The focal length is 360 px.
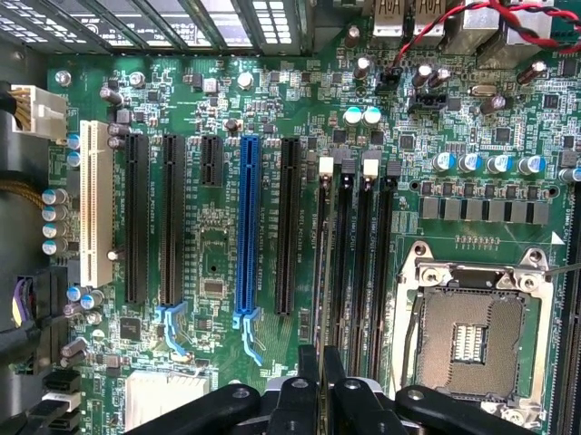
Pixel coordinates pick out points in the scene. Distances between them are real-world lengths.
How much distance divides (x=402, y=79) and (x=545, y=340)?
15.1 cm

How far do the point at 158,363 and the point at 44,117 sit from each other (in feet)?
0.473

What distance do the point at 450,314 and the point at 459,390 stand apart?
0.041 meters

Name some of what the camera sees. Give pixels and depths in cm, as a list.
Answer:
- motherboard (218, 272): 19.5 cm

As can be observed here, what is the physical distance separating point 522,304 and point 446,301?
3.7cm

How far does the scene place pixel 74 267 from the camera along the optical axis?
0.197 metres

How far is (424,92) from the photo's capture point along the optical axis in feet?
0.553

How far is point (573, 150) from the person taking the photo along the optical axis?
172mm

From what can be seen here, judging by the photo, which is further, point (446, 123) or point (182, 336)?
point (182, 336)

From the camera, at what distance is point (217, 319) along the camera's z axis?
0.645ft

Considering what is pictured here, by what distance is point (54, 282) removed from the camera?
19.1 cm

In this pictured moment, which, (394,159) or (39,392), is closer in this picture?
(394,159)

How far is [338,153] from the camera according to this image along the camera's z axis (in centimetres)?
17.8

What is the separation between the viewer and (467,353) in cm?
18.4

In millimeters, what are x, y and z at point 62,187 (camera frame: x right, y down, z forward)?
(-127, -19, 197)

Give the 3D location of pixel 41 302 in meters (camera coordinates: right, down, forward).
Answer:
(-0.129, 0.042, 0.183)

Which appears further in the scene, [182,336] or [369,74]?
[182,336]

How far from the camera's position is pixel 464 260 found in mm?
182
